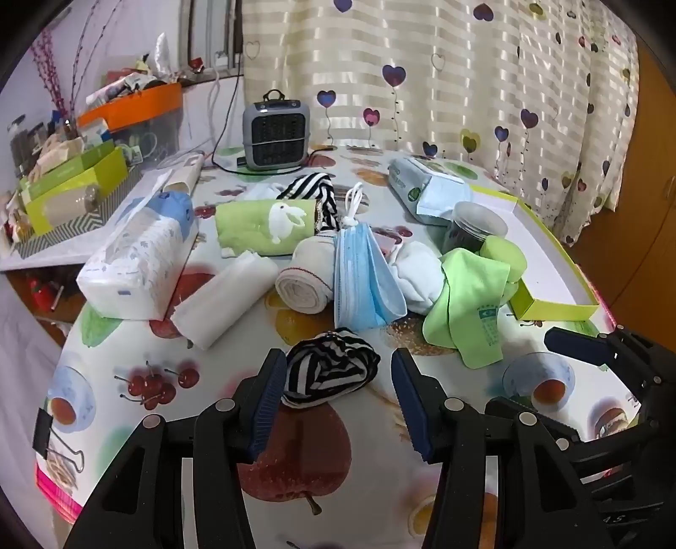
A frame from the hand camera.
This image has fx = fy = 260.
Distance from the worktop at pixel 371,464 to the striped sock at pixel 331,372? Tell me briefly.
Somewhere around 7 centimeters.
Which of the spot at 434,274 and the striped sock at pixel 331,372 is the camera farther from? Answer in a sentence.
The spot at 434,274 is further.
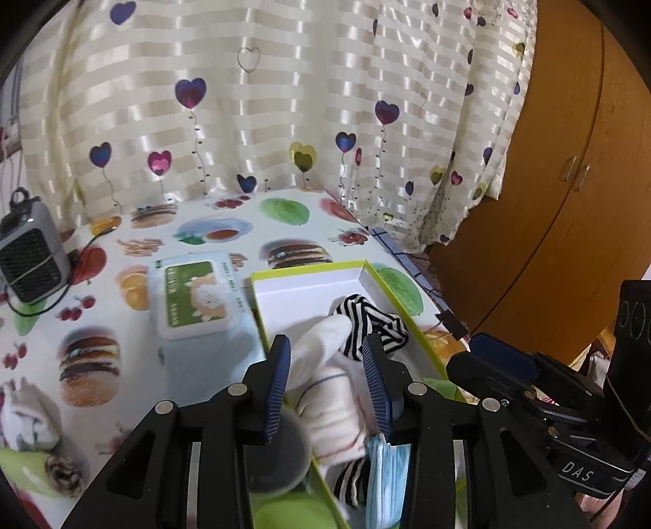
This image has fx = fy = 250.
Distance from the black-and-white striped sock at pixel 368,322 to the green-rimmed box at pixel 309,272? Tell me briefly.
Somewhere around 9 centimeters.
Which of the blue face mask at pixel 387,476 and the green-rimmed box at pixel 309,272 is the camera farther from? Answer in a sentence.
The green-rimmed box is further.
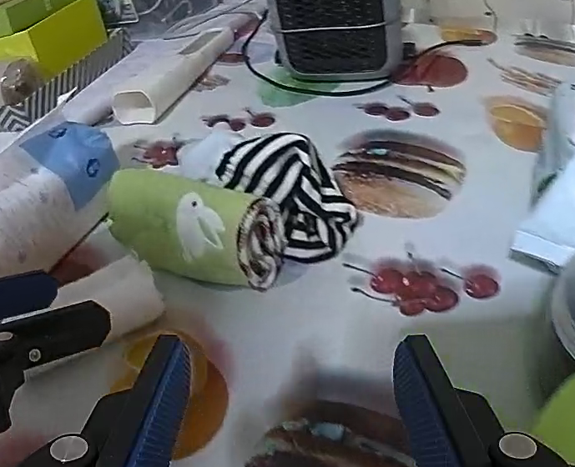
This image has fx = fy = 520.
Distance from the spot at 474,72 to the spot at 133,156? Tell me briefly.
Somewhere around 33 centimeters.
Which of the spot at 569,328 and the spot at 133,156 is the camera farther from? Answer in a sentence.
The spot at 133,156 is further.
